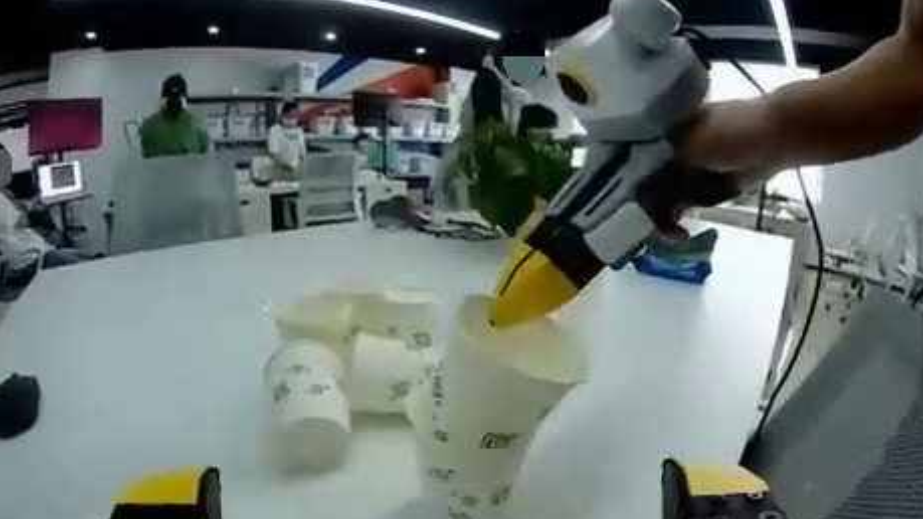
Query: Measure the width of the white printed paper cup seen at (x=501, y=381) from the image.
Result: 2.4 inches
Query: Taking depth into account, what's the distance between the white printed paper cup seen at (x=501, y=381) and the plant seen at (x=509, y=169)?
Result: 27.9 inches
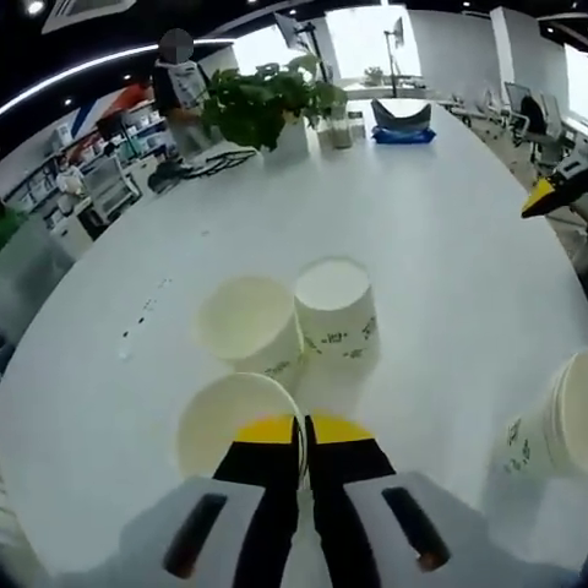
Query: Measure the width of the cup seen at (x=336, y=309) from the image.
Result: 2.0 inches
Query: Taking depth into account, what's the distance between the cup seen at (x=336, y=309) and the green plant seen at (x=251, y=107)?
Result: 21.7 inches
